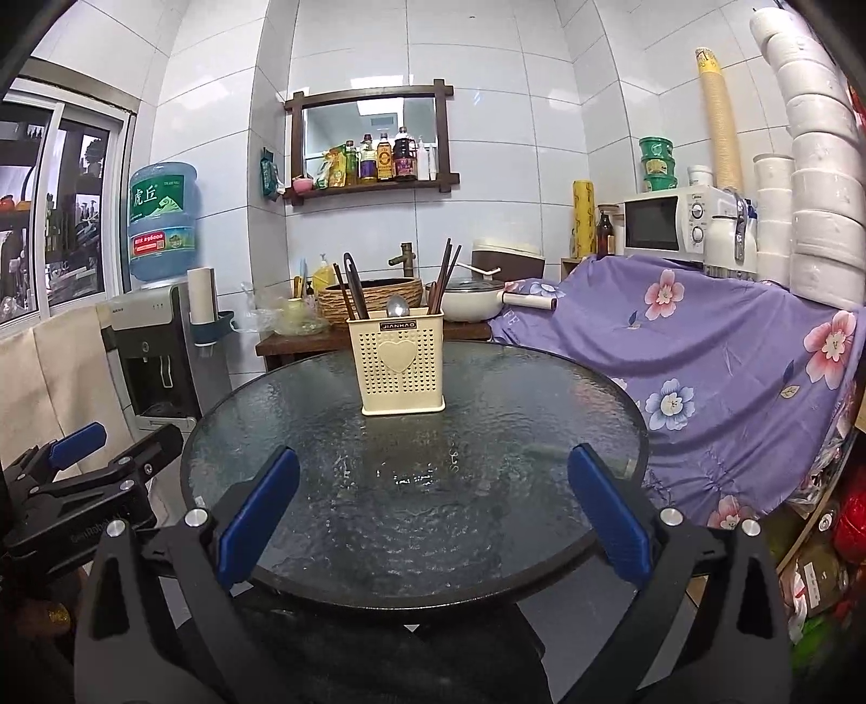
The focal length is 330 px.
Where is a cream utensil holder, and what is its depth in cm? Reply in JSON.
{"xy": [398, 353], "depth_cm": 49.9}
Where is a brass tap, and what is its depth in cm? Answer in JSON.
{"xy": [407, 255], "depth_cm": 136.4}
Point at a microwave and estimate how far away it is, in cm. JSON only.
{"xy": [663, 223], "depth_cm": 88.3}
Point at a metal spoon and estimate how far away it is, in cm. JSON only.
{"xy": [398, 301], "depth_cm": 54.9}
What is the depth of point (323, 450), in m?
0.43
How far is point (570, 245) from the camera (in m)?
1.51
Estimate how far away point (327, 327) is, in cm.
114.1
